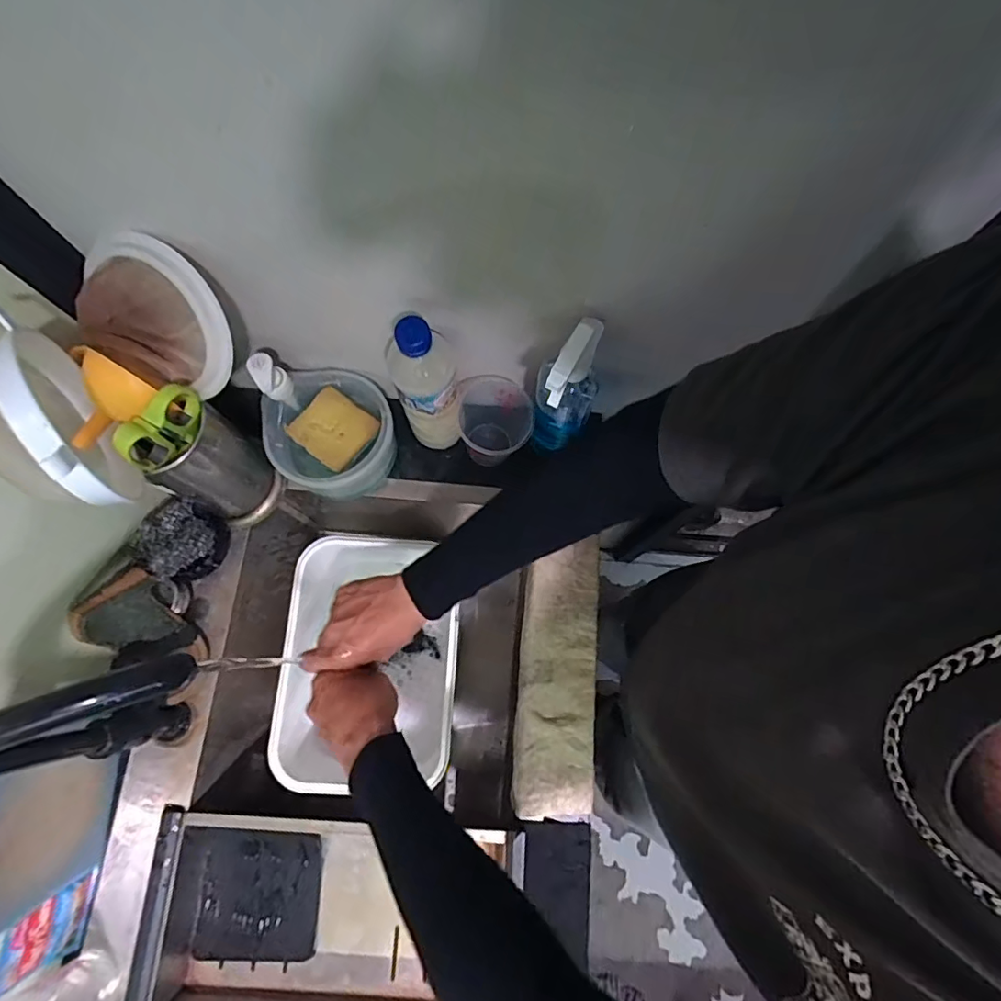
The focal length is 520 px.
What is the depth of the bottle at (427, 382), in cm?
55.7
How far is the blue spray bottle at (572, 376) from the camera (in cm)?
53.8
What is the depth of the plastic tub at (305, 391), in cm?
61.8
